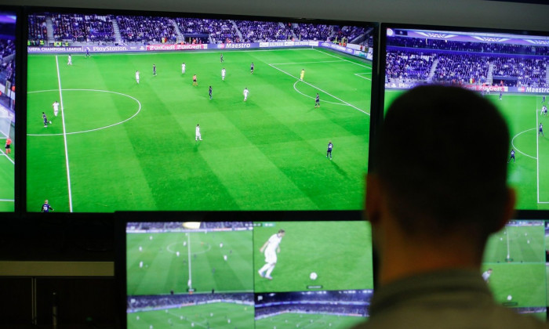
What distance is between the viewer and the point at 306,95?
151 inches

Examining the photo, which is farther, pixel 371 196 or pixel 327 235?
pixel 327 235

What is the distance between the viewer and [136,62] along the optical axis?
11.8ft

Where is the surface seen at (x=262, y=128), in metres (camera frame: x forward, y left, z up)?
(3.73, 0.08, 0.24)

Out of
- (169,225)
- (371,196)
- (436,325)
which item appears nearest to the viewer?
(436,325)

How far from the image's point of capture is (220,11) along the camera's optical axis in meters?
3.70

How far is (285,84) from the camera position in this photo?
150 inches

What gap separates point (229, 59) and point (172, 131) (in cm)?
60

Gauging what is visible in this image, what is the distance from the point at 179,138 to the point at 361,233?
201cm

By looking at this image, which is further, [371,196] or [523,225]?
[523,225]

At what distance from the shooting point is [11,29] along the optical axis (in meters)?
3.16

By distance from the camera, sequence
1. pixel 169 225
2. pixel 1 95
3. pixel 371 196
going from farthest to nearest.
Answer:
pixel 1 95, pixel 169 225, pixel 371 196

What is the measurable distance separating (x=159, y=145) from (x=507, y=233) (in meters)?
2.29

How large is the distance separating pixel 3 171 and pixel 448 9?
10.2 ft

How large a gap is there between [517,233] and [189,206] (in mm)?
2133

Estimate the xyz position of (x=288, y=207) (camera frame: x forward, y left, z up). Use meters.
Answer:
(3.63, -0.09, -0.28)

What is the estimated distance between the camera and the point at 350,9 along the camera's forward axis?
3.85 metres

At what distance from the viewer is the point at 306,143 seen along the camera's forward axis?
3.78 meters

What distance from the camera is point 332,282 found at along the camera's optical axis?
175cm

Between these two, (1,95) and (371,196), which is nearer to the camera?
(371,196)

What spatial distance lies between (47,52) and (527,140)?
312 cm

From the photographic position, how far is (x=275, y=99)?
3797 millimetres

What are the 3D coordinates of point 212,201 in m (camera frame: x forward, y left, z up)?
(3.54, 0.39, -0.24)
